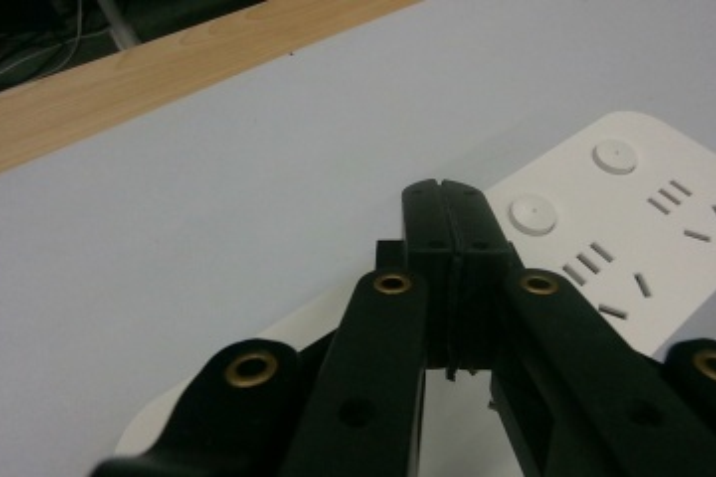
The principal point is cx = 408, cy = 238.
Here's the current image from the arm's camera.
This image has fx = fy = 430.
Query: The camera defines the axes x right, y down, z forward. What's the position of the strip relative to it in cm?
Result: [7.0, -0.4, 13.6]
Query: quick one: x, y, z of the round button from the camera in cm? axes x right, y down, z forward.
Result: [4.1, -0.9, 13.7]
